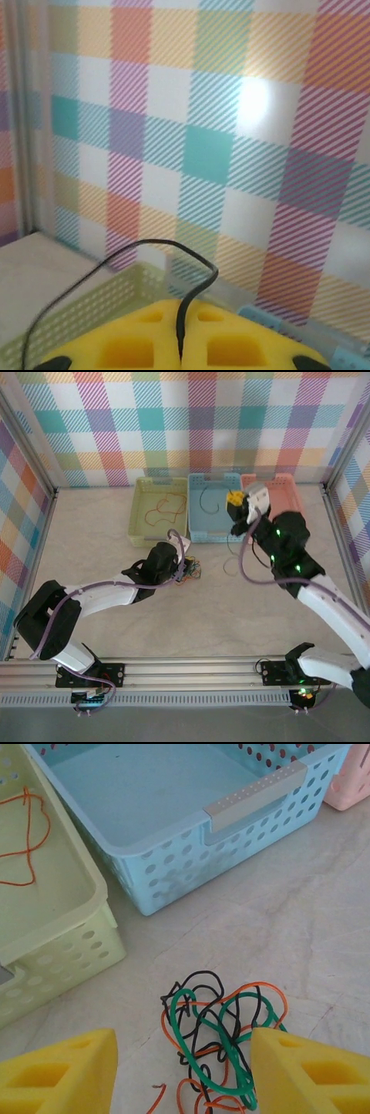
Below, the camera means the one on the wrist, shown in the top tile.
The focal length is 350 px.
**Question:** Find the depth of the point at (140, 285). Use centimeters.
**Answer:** 65.3 cm

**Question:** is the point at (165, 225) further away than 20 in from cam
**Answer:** Yes

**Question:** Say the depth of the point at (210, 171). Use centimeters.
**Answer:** 59.3 cm

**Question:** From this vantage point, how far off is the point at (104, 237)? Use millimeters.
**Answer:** 779 mm

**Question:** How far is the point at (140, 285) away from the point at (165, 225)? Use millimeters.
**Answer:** 121 mm

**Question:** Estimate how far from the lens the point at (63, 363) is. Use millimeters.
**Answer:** 62 mm

